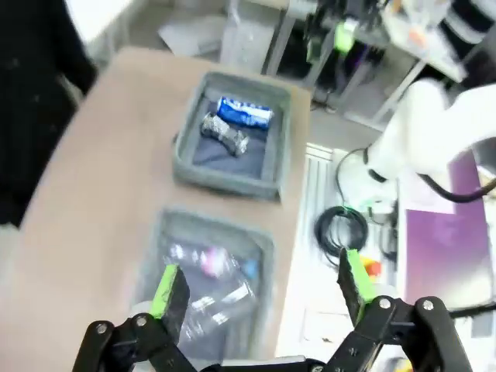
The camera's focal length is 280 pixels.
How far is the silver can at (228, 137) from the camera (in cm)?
64.6
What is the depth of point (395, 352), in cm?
65.5
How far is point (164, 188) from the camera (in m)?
0.581
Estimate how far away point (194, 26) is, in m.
2.032
